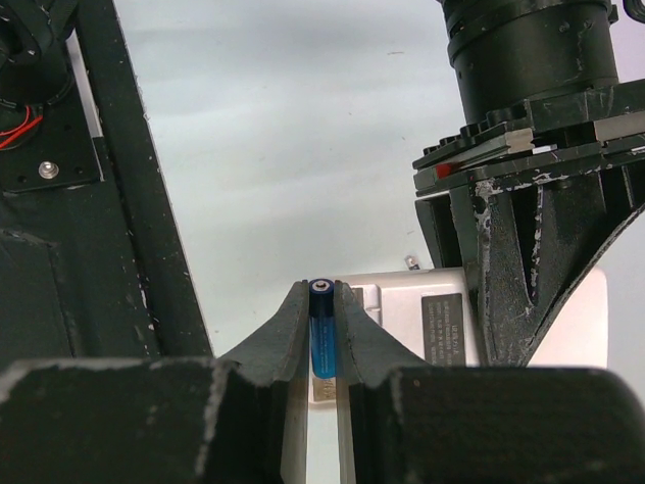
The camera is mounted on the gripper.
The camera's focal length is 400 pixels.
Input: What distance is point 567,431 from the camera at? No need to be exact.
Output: Roughly 3 centimetres from the viewpoint.
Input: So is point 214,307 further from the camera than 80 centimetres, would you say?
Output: no
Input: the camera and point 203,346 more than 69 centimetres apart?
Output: no
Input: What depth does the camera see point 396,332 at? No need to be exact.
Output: 16 centimetres, roughly.
